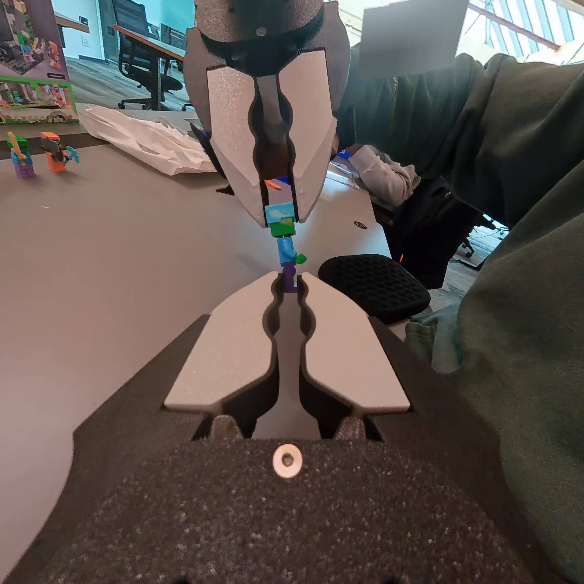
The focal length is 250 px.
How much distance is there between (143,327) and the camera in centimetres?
20.2

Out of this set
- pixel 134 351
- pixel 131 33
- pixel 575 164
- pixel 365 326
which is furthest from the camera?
pixel 131 33

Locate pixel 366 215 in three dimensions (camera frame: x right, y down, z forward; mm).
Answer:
(198, -204, 651)

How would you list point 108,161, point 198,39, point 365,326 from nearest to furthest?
1. point 365,326
2. point 198,39
3. point 108,161

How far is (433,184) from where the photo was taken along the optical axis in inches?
34.80

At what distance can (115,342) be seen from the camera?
0.606 feet

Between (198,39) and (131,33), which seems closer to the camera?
(198,39)

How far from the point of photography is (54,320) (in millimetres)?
182

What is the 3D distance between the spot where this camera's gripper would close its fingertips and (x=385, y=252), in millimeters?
409

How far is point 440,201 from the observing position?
865 millimetres

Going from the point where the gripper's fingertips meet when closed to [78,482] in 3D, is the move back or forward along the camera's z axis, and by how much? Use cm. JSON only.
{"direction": "back", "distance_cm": 9.5}

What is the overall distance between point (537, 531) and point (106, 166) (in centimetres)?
58.4

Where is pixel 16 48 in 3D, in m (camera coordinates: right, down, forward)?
(-0.399, -0.354, 0.355)

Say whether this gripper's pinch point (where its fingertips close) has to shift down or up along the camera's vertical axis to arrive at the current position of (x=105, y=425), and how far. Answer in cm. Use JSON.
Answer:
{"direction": "down", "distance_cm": 4.1}

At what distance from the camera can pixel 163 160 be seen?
40.3 centimetres

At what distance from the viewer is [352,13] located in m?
4.215

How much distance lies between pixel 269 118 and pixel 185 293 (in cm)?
16.9

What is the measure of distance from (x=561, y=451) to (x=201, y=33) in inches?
12.64

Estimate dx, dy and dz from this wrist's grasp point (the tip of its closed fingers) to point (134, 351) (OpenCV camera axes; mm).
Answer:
(-117, 54, 41)

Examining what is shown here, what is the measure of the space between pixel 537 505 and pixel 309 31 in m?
0.293

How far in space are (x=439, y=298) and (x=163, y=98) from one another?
12.747 ft

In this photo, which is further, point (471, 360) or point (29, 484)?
point (471, 360)

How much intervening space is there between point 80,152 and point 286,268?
46.5cm

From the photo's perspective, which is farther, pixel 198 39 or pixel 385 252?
pixel 385 252

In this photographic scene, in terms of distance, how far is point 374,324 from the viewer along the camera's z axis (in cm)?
9.1

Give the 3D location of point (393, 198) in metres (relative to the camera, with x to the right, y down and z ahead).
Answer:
(0.374, -0.345, 0.903)

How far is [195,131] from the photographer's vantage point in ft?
0.526
